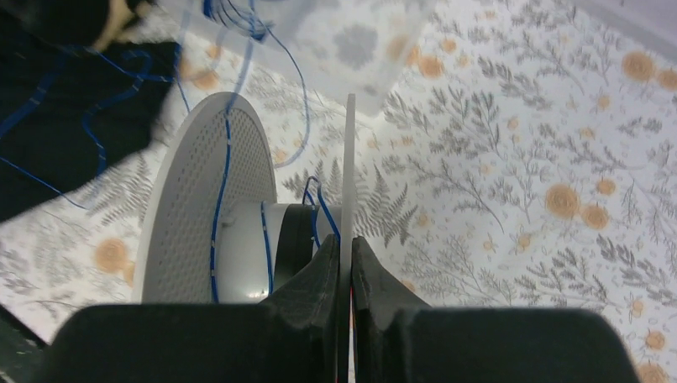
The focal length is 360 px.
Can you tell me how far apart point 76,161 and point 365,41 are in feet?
1.222

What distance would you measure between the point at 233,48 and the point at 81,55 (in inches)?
7.07

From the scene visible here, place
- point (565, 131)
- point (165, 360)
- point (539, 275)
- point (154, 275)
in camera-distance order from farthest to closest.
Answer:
point (565, 131) → point (539, 275) → point (154, 275) → point (165, 360)

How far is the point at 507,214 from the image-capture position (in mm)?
412

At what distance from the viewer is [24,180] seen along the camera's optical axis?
42.7 cm

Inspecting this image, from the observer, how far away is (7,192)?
1.402 ft

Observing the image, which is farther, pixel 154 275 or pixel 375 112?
pixel 375 112

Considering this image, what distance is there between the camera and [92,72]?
1.458 feet

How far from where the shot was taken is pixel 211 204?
6.33 inches

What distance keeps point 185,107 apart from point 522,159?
1.359 feet

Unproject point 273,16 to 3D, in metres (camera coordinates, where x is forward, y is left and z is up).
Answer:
(0.470, 0.083, 0.225)

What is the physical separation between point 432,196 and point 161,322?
40.7 cm

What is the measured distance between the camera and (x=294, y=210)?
0.610 ft

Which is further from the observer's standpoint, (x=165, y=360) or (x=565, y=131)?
(x=565, y=131)

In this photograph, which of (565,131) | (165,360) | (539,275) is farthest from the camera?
(565,131)

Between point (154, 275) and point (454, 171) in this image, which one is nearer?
point (154, 275)

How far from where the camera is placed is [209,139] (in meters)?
0.158

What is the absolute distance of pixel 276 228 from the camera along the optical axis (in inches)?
7.02

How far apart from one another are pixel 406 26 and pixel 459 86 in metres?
0.104

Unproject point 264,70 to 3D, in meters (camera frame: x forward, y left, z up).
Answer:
(0.462, 0.093, 0.153)

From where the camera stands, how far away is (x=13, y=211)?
43.0 centimetres

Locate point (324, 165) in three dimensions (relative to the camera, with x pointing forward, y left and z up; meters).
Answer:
(0.434, 0.016, 0.031)

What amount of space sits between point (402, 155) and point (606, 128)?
0.249m
